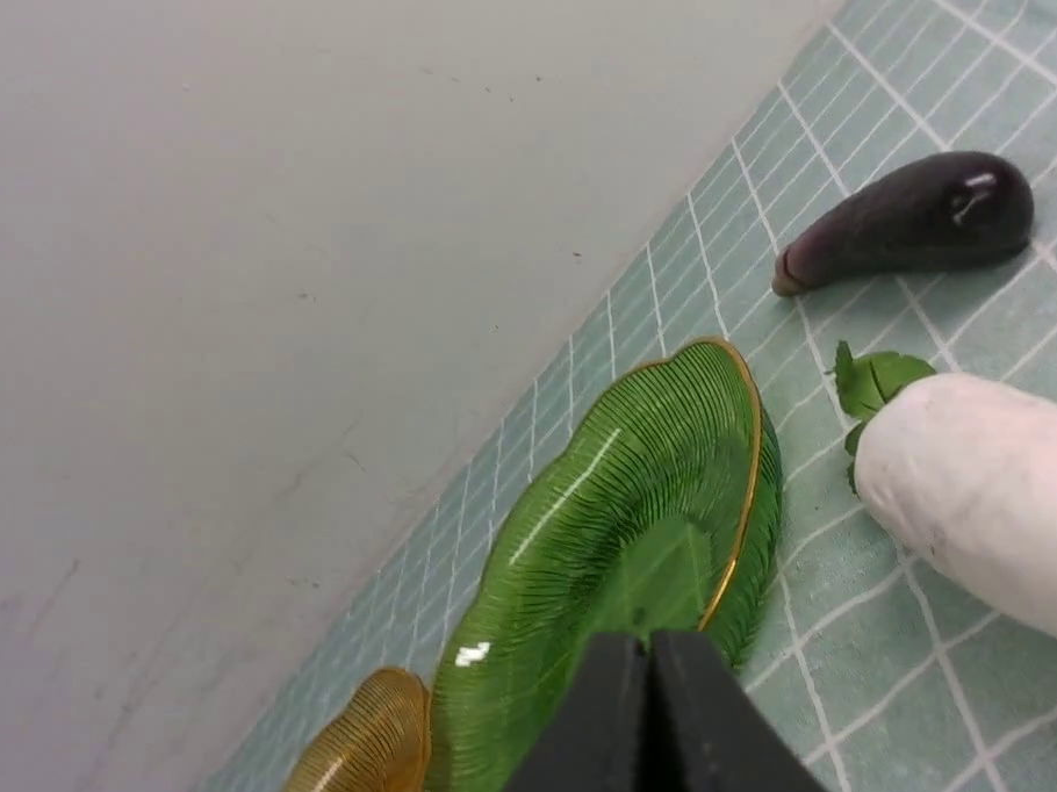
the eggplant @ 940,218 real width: 4 cm.
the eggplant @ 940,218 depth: 38 cm.
